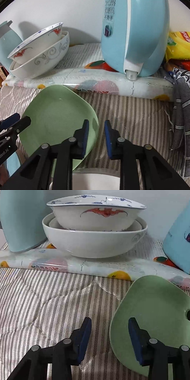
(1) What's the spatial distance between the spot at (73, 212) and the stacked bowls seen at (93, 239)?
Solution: 4.9 centimetres
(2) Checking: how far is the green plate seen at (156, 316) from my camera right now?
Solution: 13.9 centimetres
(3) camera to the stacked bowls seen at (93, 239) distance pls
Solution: 12.6 centimetres
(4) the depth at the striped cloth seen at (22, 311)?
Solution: 14.5 centimetres
